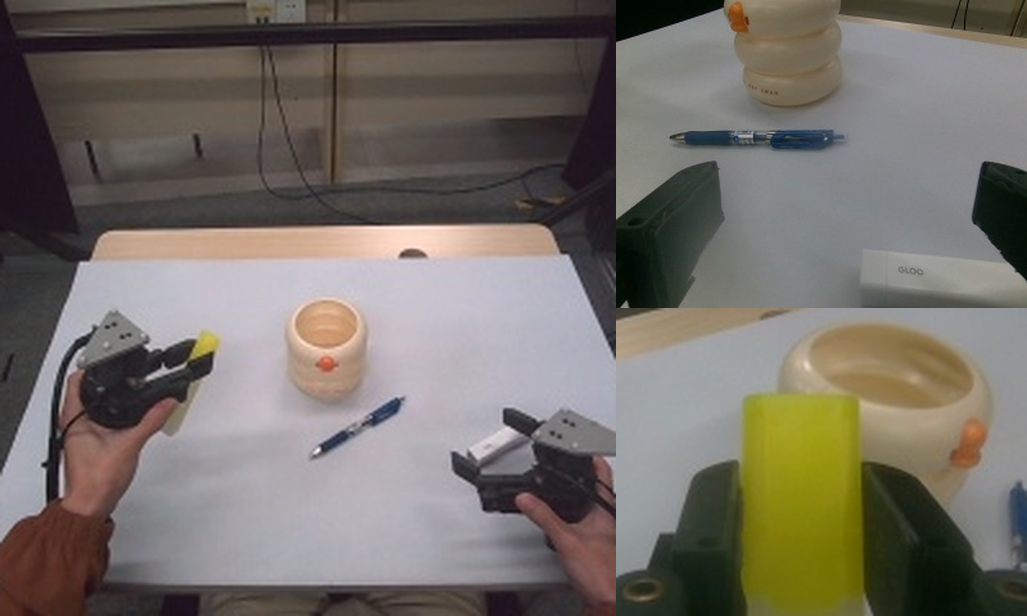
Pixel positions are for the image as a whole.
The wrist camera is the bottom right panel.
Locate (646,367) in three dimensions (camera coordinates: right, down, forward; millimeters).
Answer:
(-137, -74, 395)

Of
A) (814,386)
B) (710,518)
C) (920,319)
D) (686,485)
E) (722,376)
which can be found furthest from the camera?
(920,319)

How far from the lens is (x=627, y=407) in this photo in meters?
0.354

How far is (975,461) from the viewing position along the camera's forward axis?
0.788 ft

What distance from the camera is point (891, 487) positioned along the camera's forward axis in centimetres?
9.0

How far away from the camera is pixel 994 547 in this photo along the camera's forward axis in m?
0.312

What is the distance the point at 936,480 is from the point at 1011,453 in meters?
0.157

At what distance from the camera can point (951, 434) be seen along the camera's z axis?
230 mm

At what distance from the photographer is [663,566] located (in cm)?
7.5

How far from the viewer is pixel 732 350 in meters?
0.433

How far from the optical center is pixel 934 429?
227 mm

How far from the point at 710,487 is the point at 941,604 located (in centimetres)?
4.2

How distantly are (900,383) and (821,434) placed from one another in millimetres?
219

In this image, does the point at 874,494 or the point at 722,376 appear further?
the point at 722,376

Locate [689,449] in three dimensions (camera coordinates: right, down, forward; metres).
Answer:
(-0.086, -0.009, 0.332)

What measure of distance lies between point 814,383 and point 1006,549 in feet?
0.517

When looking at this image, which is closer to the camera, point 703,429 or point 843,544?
point 843,544
